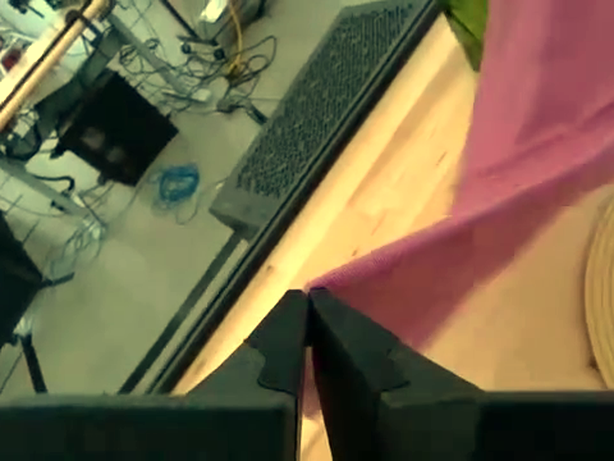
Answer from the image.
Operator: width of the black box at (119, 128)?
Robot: around 482 millimeters
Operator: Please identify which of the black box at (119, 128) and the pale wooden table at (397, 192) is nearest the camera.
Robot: the pale wooden table
